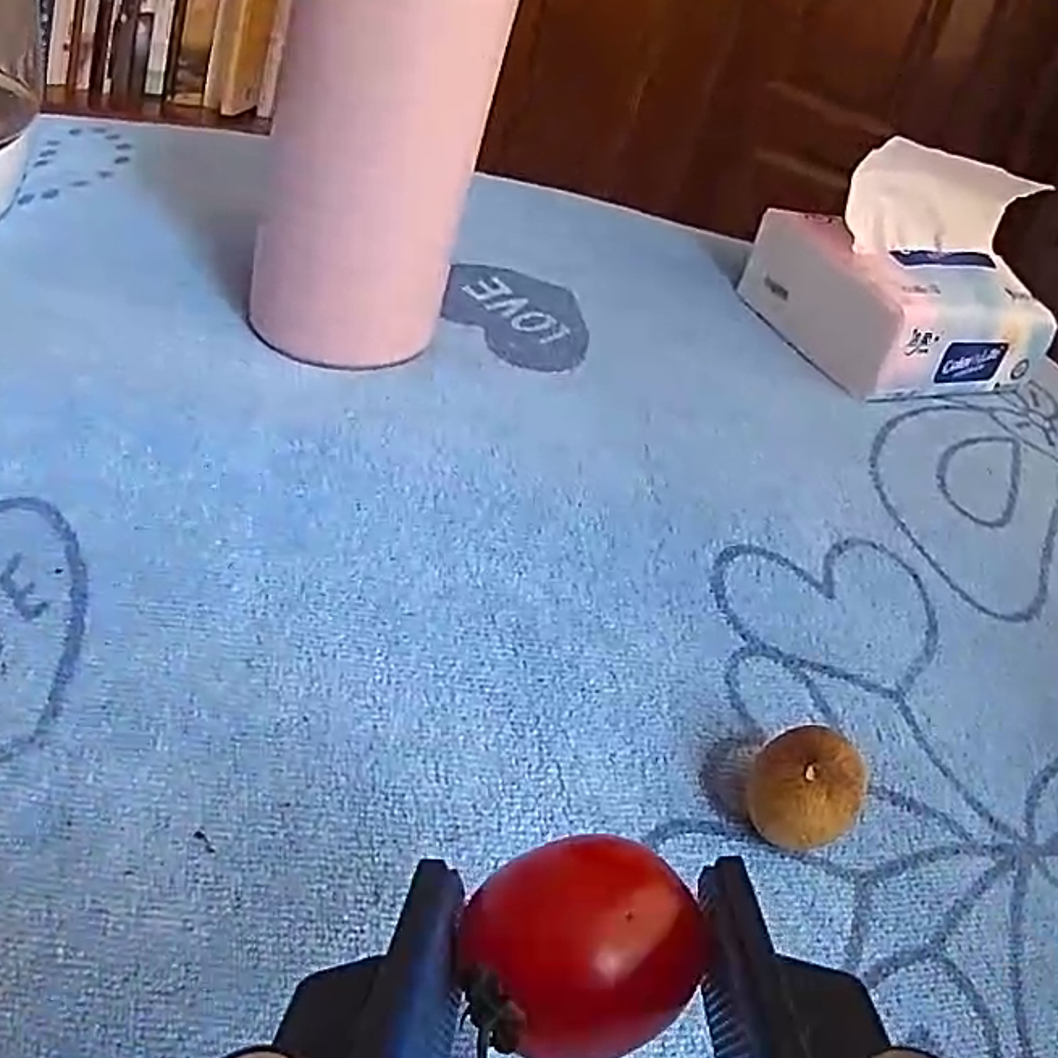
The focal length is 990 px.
Name the side of the tissue pack where the cherry tomato at (x=580, y=947) is, right or left.
left
If the tissue pack were pushed sideways toward the image's nearest edge, would it go right or left?
right
If the camera's near clipping plane were pushed steadily outward, which of the tissue pack or the pink insulated bottle at (x=398, y=100) would get clipped first?
the pink insulated bottle
Along the camera's left-right direction, which way would the pink insulated bottle at (x=398, y=100) have to move to get closer to the cherry tomato at (x=580, y=947): left or right?
right
